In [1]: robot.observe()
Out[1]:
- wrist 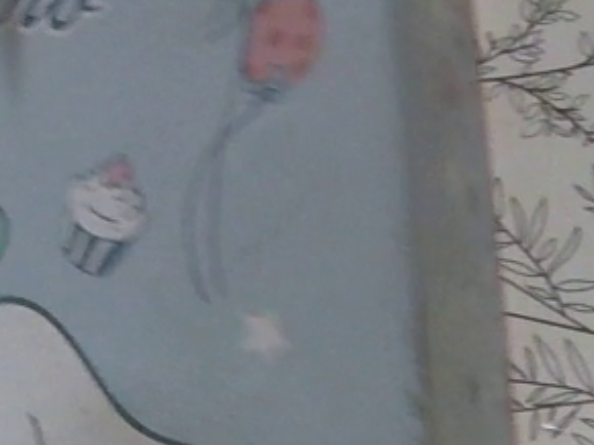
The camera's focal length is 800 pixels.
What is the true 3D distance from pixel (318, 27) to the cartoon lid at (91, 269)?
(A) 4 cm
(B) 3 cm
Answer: (A)
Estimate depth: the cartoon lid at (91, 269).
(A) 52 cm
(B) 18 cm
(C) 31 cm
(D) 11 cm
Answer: (D)
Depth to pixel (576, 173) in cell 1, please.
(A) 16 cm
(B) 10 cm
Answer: (A)
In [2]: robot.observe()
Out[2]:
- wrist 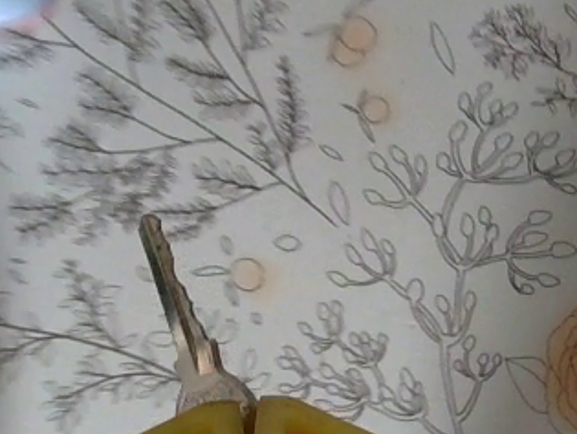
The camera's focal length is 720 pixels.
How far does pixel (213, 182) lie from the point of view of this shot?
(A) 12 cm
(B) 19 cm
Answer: (B)
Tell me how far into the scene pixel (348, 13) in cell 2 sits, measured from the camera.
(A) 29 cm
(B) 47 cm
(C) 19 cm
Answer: (C)
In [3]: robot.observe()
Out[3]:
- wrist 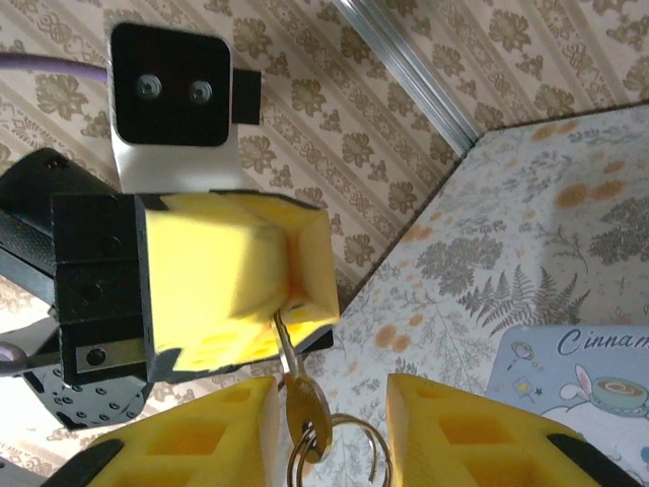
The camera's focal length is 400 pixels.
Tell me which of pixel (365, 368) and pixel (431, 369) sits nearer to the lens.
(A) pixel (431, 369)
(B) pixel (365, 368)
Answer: (A)
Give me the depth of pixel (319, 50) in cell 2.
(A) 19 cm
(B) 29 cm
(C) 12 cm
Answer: (A)
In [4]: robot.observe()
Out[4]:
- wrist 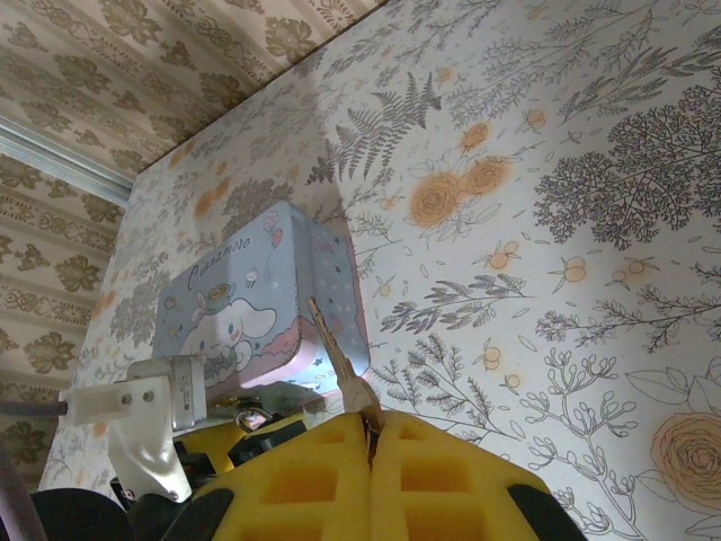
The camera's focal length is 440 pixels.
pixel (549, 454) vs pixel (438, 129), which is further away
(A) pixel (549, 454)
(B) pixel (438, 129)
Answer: (B)
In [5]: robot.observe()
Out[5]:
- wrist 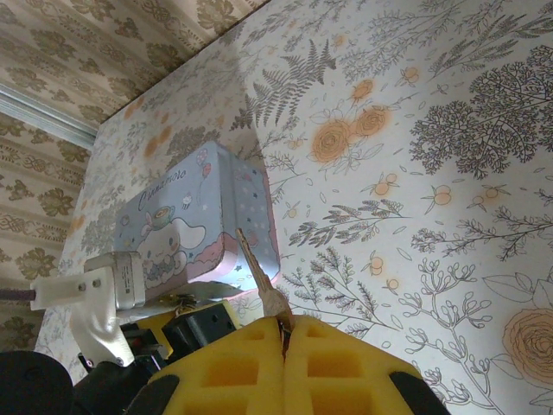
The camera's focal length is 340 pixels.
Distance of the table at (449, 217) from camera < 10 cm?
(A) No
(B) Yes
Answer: (A)
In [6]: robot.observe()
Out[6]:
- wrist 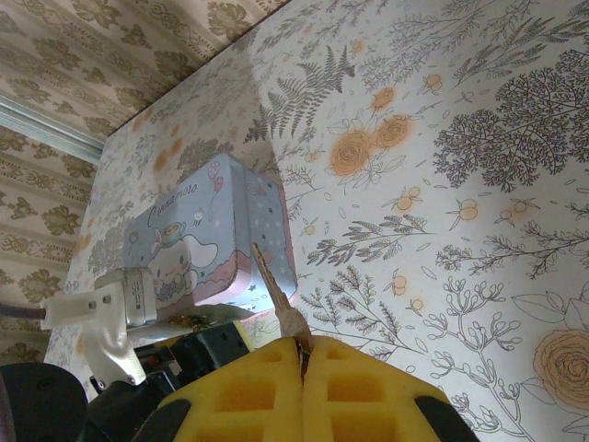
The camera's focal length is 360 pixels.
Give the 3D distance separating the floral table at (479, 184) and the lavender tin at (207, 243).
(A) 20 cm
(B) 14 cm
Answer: (A)
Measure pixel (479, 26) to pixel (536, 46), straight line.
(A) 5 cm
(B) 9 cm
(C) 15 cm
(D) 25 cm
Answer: (A)
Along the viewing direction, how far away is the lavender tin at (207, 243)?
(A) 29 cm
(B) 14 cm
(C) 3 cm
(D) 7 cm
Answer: (A)
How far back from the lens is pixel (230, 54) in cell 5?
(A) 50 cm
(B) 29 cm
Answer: (A)
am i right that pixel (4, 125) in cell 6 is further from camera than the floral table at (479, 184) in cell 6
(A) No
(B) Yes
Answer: (B)
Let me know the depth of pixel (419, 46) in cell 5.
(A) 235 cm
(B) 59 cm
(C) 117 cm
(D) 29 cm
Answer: (D)
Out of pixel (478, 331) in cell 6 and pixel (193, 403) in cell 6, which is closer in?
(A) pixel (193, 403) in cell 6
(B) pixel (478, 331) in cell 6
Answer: (A)
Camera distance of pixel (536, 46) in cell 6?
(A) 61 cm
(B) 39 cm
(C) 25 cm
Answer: (C)
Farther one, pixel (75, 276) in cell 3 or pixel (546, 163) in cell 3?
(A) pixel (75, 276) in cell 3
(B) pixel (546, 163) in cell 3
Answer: (B)
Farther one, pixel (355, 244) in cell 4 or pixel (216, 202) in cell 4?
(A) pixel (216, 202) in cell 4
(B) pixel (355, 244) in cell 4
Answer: (A)
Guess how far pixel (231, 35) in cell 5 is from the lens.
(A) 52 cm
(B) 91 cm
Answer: (A)
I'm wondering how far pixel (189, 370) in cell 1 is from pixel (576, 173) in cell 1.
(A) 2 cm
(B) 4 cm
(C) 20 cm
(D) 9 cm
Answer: (D)
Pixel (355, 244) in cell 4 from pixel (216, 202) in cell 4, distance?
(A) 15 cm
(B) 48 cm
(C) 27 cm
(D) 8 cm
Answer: (C)
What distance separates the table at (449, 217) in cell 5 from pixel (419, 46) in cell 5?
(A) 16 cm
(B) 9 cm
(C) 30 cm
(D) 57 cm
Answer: (A)
